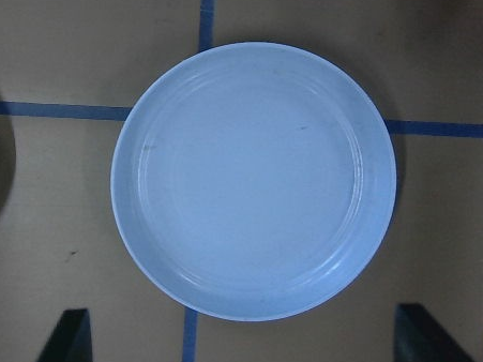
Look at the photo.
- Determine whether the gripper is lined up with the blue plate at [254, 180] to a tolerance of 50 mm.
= yes
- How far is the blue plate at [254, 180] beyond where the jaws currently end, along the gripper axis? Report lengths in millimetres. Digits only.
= 206
